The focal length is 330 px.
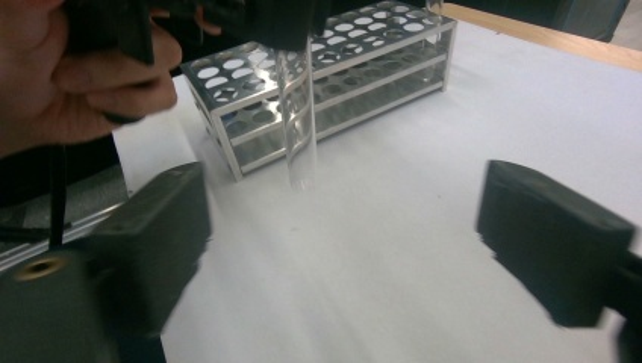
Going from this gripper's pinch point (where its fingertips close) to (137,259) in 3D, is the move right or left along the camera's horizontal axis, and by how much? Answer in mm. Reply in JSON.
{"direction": "left", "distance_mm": 46}

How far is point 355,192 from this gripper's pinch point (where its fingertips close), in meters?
0.153

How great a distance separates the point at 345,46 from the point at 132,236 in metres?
0.270

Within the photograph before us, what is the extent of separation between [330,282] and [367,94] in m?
0.187

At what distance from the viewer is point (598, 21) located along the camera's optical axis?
145.5 cm

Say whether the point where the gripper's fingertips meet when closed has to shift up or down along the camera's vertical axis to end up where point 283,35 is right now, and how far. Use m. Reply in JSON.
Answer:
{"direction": "up", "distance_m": 0.057}

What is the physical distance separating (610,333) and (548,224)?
0.541 ft

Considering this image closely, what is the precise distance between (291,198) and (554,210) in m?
0.213

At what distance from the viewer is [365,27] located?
316mm

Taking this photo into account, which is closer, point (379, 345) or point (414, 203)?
point (379, 345)

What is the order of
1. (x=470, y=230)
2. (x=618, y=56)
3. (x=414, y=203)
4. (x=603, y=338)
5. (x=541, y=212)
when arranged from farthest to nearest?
(x=618, y=56) > (x=414, y=203) > (x=470, y=230) > (x=603, y=338) > (x=541, y=212)

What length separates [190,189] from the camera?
85 mm

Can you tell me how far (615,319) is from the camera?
176mm

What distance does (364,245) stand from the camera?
0.749 feet

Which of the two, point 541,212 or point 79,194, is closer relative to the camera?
point 541,212

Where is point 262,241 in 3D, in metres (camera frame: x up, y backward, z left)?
(-0.044, -0.241, 0.042)

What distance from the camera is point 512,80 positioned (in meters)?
0.355

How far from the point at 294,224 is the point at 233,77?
132 mm

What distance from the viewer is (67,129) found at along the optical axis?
192 mm

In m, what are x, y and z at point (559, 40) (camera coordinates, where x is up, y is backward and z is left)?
(0.197, -0.454, -0.332)

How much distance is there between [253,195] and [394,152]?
0.129 metres

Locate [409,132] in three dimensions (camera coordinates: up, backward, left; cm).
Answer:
(4.6, -31.1, -8.4)

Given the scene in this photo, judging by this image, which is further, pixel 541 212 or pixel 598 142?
pixel 598 142

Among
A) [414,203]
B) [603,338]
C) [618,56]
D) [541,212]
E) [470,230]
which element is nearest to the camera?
[541,212]

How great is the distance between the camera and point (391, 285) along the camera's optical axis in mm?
205

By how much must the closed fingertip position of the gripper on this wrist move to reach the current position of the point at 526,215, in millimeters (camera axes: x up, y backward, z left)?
(-1, 39, -37)

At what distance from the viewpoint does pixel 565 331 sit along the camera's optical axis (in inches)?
6.87
